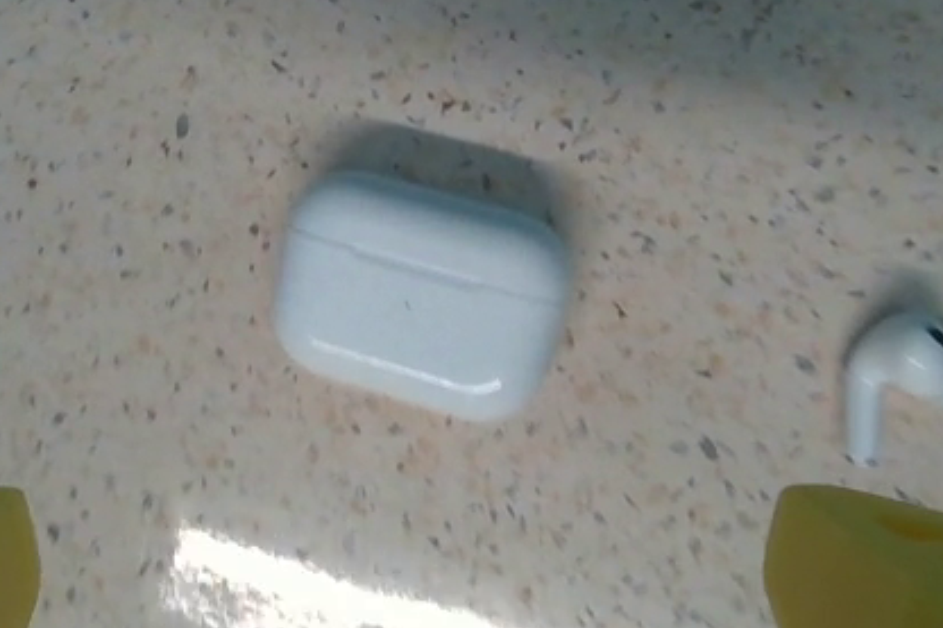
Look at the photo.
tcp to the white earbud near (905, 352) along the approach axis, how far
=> Around 0.069 m forward.
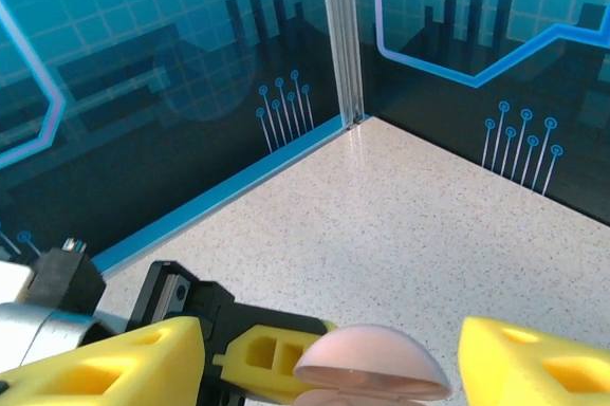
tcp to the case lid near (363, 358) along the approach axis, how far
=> Around 0.017 m forward.
